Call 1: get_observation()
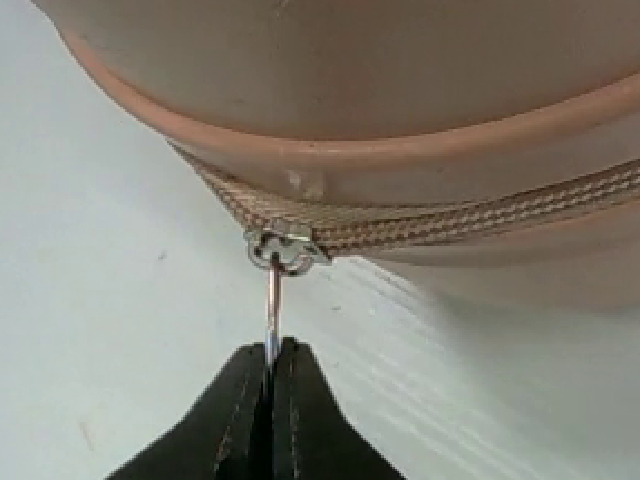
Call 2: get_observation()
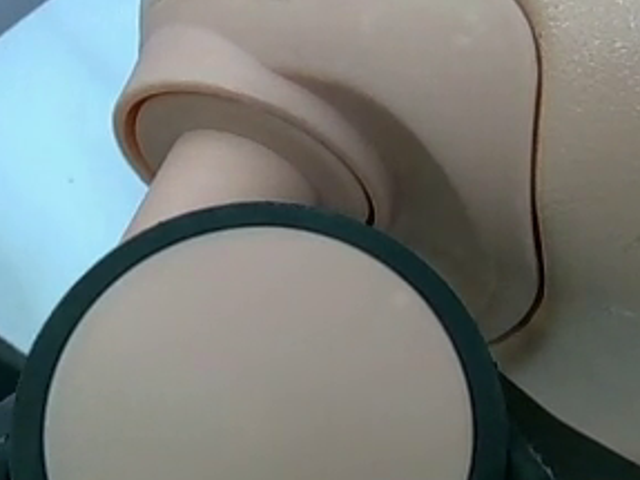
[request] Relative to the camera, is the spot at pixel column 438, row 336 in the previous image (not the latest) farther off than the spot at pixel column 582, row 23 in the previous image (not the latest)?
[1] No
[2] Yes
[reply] 2
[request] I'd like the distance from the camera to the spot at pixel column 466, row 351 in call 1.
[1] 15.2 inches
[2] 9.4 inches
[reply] 2
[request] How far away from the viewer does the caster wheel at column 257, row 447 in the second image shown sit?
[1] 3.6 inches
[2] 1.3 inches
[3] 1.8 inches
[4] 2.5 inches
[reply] 1
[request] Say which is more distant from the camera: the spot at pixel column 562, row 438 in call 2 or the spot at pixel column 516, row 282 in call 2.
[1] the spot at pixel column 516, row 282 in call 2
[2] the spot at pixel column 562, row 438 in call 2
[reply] 1
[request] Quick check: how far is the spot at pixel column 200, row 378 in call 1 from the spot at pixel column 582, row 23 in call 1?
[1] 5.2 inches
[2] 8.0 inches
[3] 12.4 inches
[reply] 2
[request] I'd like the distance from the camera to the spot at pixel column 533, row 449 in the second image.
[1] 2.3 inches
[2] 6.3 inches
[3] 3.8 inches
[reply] 3
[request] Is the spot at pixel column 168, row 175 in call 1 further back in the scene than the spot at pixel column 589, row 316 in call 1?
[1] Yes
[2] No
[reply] 1
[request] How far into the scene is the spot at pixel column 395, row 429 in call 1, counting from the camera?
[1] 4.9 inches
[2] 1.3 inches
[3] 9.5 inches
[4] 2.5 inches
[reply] 3
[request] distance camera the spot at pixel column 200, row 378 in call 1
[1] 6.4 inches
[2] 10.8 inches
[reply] 2
